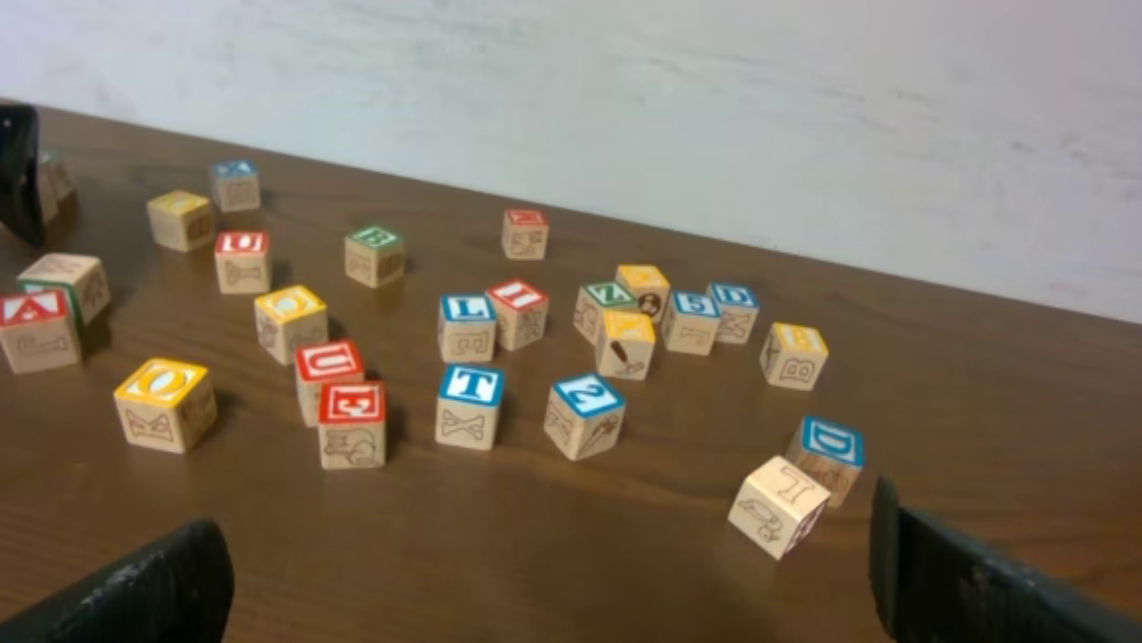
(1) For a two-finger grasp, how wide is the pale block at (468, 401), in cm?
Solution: Just about 2.9 centimetres.
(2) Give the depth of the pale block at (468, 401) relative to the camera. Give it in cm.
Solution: It's roughly 31.0 centimetres from the lens.
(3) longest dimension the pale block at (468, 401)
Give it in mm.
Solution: 41 millimetres or so.
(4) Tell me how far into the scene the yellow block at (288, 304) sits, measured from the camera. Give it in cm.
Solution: Its depth is about 35.6 centimetres.
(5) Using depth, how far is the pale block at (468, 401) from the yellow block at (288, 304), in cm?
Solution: approx 12.6 centimetres
